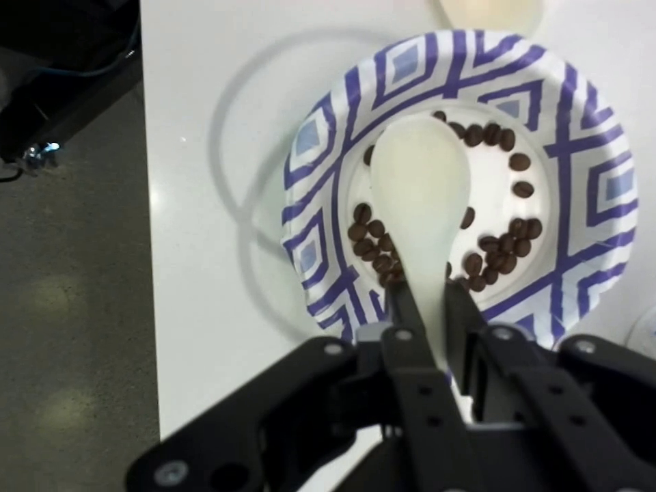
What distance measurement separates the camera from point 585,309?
0.215 m

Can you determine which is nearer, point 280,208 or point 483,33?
point 483,33

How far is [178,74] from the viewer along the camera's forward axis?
237 millimetres

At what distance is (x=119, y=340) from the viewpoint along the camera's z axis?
1195 mm

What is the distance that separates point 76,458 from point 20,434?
0.480 feet

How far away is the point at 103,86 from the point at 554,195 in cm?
93.8

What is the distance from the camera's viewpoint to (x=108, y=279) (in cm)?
116.1

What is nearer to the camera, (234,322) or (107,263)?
(234,322)

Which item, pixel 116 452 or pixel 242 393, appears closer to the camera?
pixel 242 393

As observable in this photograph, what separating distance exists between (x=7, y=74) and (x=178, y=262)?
41.82 inches

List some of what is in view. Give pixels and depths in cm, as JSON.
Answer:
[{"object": "blue-patterned bowl", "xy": [615, 188], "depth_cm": 20.9}, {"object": "plastic spoon", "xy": [420, 171], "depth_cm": 18.1}]

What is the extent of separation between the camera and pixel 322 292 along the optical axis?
221 millimetres

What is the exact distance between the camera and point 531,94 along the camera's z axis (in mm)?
206

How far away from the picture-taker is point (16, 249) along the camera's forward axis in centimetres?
115.0

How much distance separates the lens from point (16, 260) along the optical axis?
1.156m

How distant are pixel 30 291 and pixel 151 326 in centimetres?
28.5

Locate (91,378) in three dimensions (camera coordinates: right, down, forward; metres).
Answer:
(-0.570, 0.320, 1.217)

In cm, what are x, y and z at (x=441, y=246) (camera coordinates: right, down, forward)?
(4.0, 0.0, 17.4)
